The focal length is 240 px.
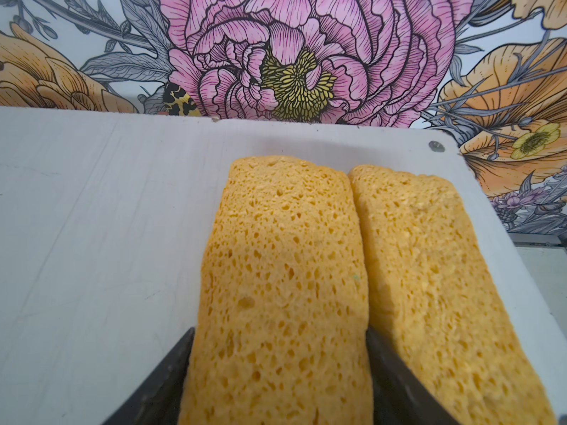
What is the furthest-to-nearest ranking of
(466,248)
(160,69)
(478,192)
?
(160,69), (478,192), (466,248)

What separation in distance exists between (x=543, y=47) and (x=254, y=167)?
37.3cm

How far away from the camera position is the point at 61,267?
11.8 cm

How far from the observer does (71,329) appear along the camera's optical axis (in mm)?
106

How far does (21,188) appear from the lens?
0.457ft

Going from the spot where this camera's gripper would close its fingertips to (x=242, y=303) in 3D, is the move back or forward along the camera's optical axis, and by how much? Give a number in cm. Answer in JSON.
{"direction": "back", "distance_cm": 1.8}

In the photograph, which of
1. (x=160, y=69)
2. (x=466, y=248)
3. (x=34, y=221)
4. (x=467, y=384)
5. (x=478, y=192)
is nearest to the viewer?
(x=467, y=384)

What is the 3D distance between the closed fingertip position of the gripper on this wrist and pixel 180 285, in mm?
57

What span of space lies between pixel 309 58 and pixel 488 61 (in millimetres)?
211

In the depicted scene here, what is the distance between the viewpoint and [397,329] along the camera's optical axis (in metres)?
0.089

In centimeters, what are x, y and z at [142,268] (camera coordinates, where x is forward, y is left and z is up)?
(12.2, 7.2, -2.6)

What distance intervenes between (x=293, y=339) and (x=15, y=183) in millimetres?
185

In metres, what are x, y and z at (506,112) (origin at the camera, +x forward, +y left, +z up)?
(0.330, -0.310, 0.130)

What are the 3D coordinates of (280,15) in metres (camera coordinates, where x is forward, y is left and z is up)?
(0.244, 0.003, 0.192)

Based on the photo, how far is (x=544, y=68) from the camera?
0.283 m

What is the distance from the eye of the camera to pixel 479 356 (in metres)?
0.088

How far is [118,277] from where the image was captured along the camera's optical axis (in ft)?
0.390

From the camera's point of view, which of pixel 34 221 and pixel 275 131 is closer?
pixel 34 221

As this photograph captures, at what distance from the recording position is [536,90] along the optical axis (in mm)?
305

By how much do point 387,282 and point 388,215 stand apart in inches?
1.21

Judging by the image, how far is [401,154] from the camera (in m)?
0.181

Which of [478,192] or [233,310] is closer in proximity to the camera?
[233,310]

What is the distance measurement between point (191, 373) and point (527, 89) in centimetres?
45.2

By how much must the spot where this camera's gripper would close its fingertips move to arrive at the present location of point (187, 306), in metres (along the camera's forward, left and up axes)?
(0.020, 0.044, 0.006)

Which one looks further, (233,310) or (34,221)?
(34,221)

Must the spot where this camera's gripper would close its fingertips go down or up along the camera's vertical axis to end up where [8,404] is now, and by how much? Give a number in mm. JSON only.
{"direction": "down", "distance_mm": 20}

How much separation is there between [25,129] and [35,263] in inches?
4.23
